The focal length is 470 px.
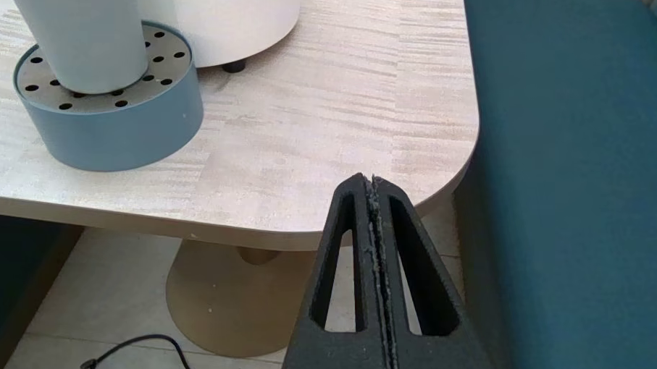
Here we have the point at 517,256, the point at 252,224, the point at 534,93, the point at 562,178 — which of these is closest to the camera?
the point at 252,224

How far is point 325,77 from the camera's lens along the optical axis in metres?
0.420

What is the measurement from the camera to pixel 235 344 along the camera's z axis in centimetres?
100.5

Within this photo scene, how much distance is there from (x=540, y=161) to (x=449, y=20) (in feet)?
1.374

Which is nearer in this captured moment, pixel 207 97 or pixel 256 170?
pixel 256 170

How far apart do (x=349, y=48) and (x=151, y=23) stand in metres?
0.180

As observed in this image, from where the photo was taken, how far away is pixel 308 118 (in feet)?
1.241

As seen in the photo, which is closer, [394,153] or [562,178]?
[394,153]

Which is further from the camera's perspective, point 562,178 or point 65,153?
point 562,178

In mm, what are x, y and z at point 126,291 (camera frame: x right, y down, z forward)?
(-480, 254, 1085)

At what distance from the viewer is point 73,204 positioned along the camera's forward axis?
30.3cm

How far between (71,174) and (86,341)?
84.0 cm

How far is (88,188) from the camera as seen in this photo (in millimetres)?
314

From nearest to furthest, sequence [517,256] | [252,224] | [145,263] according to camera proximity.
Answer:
[252,224], [517,256], [145,263]

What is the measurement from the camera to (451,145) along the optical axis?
36.2cm

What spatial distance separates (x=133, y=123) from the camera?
1.006ft

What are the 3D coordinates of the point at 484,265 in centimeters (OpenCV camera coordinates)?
(26.0, 13.5, 77.7)

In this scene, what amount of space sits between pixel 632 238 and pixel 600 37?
627 millimetres

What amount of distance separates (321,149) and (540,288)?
1.463 feet

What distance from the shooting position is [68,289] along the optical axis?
1.088m

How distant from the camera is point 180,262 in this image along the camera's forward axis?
3.749 ft

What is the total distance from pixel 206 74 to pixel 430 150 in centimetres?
20.6

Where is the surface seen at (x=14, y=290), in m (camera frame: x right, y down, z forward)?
(-0.648, 0.218, 0.937)
